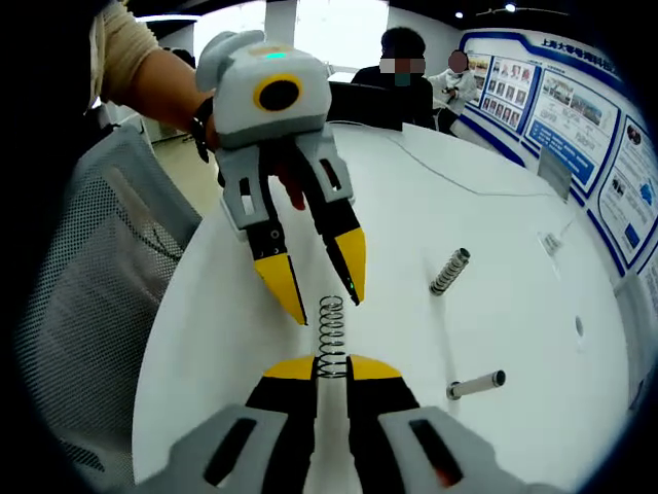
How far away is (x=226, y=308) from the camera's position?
0.17 meters

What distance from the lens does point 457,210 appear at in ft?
0.95

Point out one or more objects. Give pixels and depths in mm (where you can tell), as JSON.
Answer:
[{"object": "spring", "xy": [330, 330]}, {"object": "table", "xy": [411, 196], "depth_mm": 299}]

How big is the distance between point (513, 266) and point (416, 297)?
0.18 m

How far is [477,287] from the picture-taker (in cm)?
20.3

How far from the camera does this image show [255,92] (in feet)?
0.28

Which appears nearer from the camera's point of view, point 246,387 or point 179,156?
point 246,387

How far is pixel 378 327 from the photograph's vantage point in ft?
0.56

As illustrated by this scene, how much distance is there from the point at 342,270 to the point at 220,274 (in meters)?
0.12

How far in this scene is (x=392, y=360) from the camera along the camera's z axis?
15.2cm

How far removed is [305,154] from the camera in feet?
0.45

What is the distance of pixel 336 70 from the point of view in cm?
295.3

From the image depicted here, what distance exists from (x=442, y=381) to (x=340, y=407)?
0.09 metres

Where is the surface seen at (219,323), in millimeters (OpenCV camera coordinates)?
(-95, 58, 158)

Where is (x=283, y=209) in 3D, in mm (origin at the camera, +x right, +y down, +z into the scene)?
(-60, -55, 254)

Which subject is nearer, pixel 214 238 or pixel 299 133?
pixel 299 133

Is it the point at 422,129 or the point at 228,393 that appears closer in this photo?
the point at 228,393

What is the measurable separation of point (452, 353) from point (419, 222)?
0.17 m
